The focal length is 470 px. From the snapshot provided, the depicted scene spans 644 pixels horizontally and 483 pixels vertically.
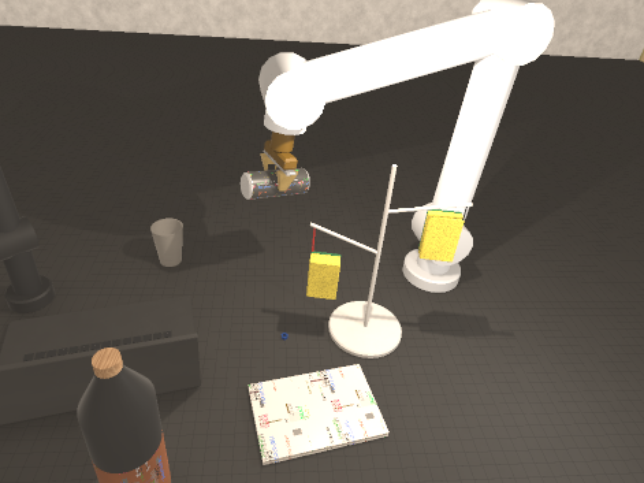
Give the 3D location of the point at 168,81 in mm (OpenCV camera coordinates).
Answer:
(-739, -772, 2221)

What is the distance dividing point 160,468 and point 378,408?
38.2 cm

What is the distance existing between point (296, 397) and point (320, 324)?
195 millimetres

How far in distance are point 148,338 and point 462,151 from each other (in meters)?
0.733

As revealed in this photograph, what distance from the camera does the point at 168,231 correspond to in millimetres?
1135

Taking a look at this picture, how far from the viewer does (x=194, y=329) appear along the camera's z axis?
0.979 metres

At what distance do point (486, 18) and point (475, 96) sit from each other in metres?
0.141

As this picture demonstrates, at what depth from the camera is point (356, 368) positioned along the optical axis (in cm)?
92.0

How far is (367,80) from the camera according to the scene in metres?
0.813

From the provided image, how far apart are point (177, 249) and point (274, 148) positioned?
1.282 feet

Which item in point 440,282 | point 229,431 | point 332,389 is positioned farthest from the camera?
point 440,282

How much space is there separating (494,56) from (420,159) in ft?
2.897

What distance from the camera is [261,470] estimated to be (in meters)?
0.758

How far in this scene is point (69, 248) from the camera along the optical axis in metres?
1.155

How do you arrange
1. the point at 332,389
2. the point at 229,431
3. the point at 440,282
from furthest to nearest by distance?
the point at 440,282 > the point at 332,389 > the point at 229,431

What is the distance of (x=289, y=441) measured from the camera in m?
0.789

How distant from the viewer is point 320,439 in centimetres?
79.6

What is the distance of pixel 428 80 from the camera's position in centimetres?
256.4

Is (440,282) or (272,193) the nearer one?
(272,193)

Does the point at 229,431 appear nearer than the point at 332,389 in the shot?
Yes

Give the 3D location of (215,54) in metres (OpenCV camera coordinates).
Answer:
(-0.620, -1.089, 2.671)

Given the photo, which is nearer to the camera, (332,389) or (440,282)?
(332,389)

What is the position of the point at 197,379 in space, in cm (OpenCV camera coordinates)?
(-21.8, 24.1, 83.3)
